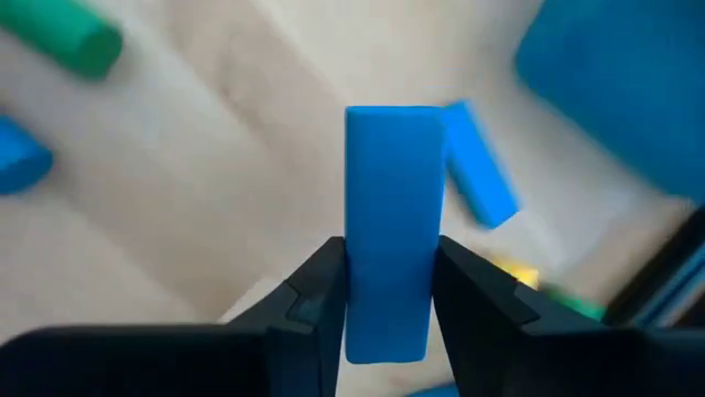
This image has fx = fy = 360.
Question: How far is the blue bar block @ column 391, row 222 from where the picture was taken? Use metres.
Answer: About 0.088 m from the camera.

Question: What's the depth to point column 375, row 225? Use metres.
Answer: Somewhere near 0.088 m.

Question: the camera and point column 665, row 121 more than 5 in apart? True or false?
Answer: true

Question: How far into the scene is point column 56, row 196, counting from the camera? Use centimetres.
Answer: I'd say 18.7 cm.

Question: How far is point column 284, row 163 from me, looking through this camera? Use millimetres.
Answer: Close to 206 mm.

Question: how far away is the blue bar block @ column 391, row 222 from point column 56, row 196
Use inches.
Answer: They're about 7.5 in apart.

